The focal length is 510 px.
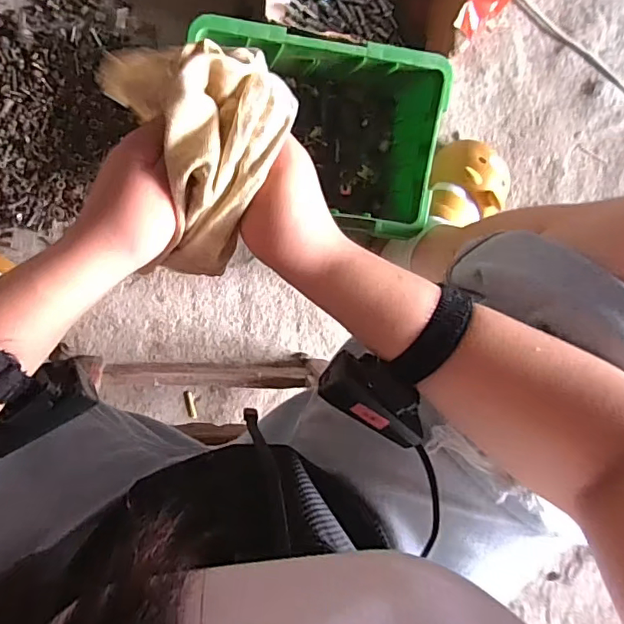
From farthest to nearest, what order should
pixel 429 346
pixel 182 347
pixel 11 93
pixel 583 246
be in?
pixel 182 347 → pixel 11 93 → pixel 583 246 → pixel 429 346

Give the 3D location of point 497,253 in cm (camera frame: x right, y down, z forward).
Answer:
(12.6, -4.5, 37.9)

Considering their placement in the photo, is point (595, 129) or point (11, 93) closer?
point (11, 93)

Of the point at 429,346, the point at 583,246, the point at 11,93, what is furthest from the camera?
the point at 11,93

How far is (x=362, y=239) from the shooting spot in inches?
31.81

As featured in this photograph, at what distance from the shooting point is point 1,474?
1.076 feet

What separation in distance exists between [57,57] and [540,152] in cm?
76.4

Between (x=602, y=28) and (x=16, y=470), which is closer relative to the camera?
(x=16, y=470)

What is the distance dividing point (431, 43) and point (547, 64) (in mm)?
243

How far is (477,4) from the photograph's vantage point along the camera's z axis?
73.0cm

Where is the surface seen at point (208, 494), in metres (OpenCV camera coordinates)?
(-0.075, 0.124, 0.364)

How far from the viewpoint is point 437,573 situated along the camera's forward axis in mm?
244

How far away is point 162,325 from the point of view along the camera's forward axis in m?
0.77

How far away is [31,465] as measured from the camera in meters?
0.35

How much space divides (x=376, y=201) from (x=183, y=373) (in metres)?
0.39

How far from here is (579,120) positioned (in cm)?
87.9

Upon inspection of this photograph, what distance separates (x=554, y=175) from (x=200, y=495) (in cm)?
79.2

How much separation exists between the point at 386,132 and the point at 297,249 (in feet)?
1.79

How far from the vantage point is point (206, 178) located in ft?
0.91

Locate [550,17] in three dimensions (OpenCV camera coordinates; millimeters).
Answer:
(377, -478, 828)

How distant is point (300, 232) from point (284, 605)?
18.5 centimetres

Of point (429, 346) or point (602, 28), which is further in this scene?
point (602, 28)

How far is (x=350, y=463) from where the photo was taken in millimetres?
433
